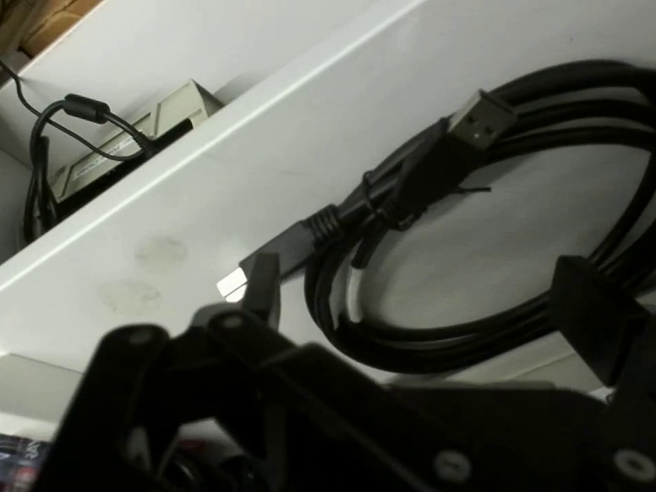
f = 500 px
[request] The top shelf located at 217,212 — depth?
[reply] Around 0.172m
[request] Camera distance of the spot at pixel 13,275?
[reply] Around 0.181m
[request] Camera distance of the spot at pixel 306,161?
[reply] Around 0.164m
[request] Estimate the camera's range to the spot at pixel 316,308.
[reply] Around 0.198m
